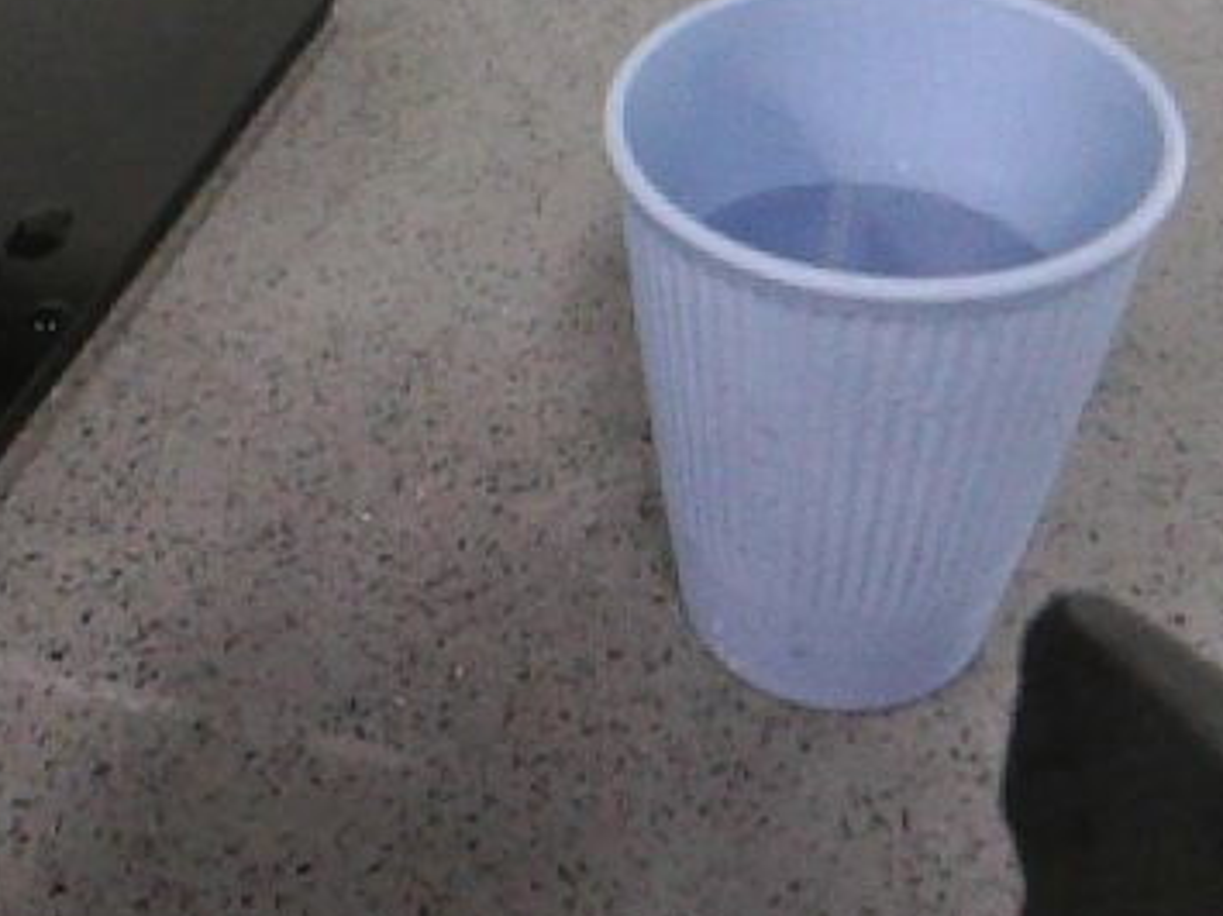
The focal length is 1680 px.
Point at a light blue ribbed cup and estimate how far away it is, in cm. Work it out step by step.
Pixel: (869, 404)
Edge pixels: (630, 227), (1075, 419)
Apparent span = √((1075 − 630)² + (419 − 227)²) = 485 px
Actual span ≈ 7.1 cm
Distance from the camera = focal length × actual span / apparent span = 1680 × 7.1 / 485 = 24.6 cm
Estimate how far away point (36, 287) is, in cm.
38.4
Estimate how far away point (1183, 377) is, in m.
0.353
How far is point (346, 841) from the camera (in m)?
0.279
